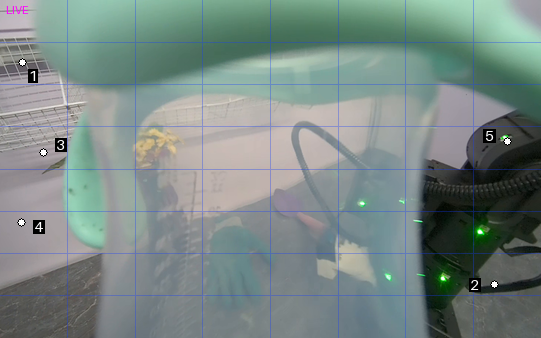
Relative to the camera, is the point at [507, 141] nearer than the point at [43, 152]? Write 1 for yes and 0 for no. 1
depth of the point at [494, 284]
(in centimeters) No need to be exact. Roughly 43 centimetres.
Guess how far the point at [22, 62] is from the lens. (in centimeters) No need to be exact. The point at [22, 62] sits about 38 centimetres away.
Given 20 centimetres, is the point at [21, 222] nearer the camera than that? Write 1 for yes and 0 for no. 0
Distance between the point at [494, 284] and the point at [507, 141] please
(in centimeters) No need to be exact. It comes to 34 centimetres.
